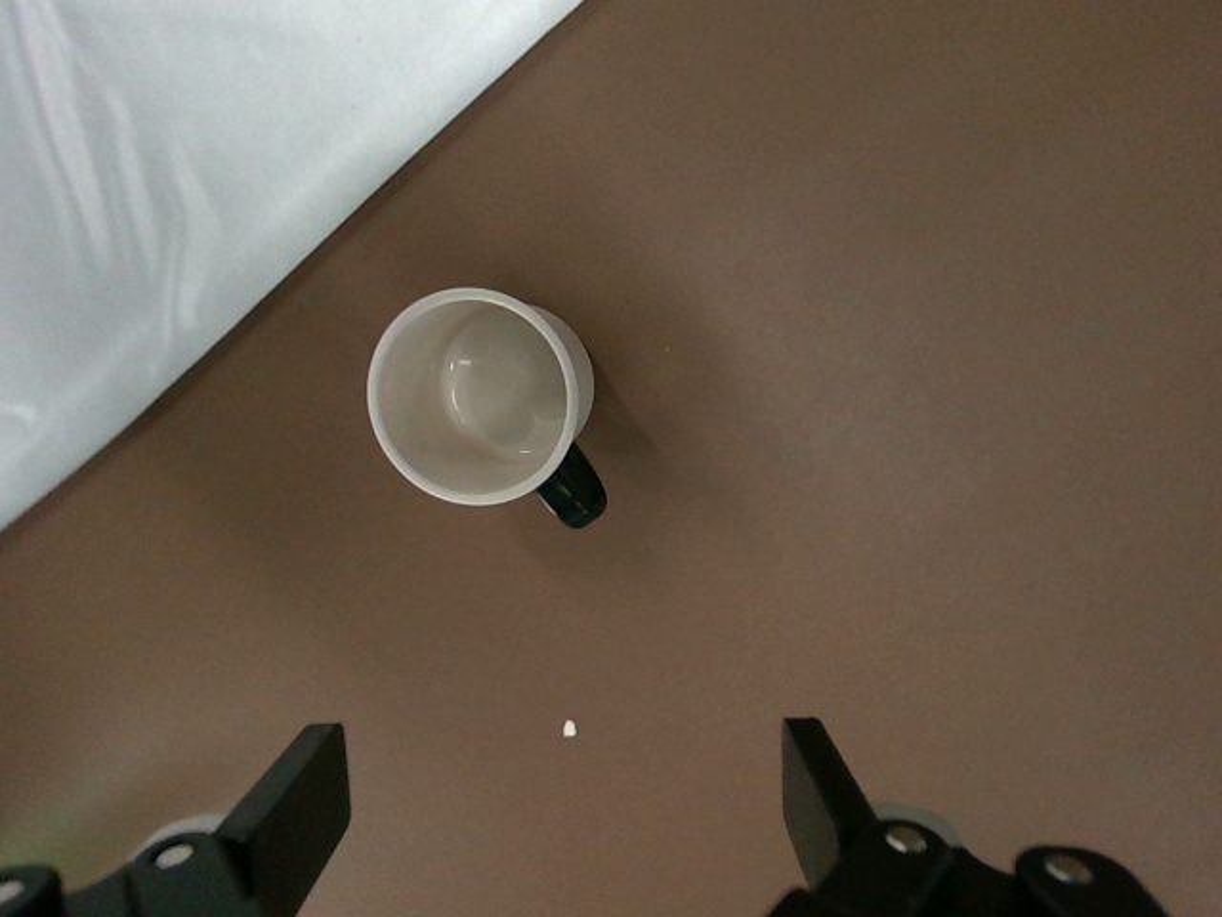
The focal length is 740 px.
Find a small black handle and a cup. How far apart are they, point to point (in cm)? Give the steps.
Small black handle: pixel (575, 495), depth ≈ 34.9 cm
Cup: pixel (482, 381), depth ≈ 40.9 cm
Offset in the image plane ≈ 8.2 cm
Depth offset = 40.9 - 34.9 = 6.0 cm
Distance = √(offset in the image plane² + depth offset²) = √(8.2² + 6.0²) = 10.2 cm
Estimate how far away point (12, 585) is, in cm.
46.3
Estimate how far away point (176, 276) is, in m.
0.416
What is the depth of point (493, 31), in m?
0.376
